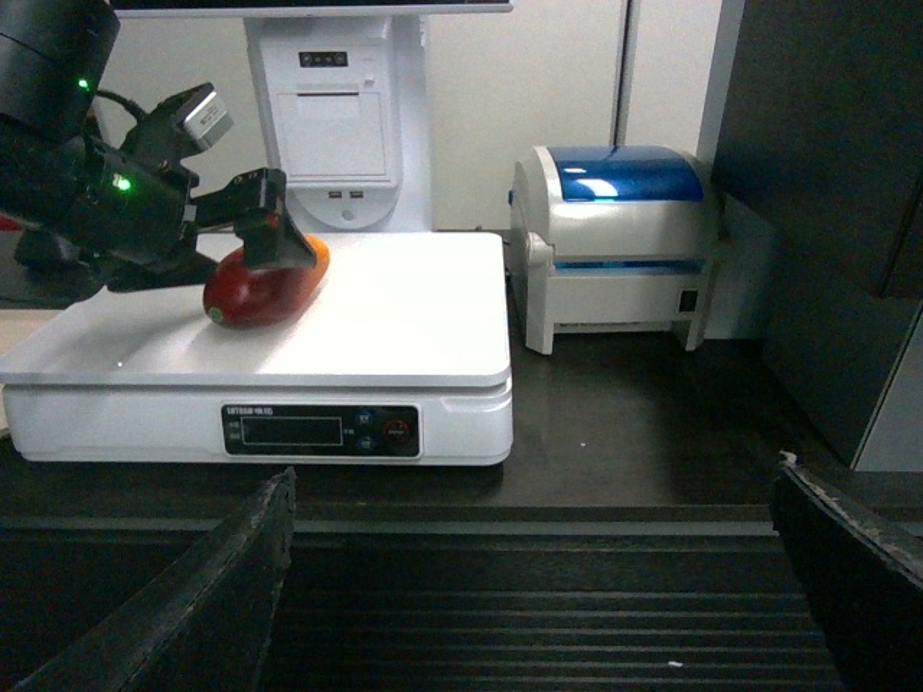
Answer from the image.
How far does the camera sit from the receipt printer at (613, 224)? (in centimetres) Round it. Use a full sentence. Answer: The distance between the lens and the receipt printer at (613, 224) is 50 cm.
Relative to the TCP, is the glossy dark red oval mango at (241, 299) off to the right? Answer: No
Which way must you shift to be aligned with the white platform scale at (130, 378): left or right? Use a full sentence. Answer: In this image, the white platform scale at (130, 378) sits on the gripper's left.
Estimate how much forward motion is left before the fingertips draw even with the white platform scale at (130, 378). (in centimetres) Round it. Use a full sentence. Answer: Counting only the direction the gripper points, the white platform scale at (130, 378) is ahead of the jaw tips by 24 cm.
So is the receipt printer at (613, 224) left of the fingers, or right of them? Use a full sentence. Answer: The receipt printer at (613, 224) is positioned to the gripper's right.
Distance from the jaw tips to the glossy dark red oval mango at (241, 299) along the approach axis? (in centimetres) Round it. Use a full sentence. Answer: In the gripper's forward direction, the gap from the tips to the glossy dark red oval mango at (241, 299) measures 28 cm.
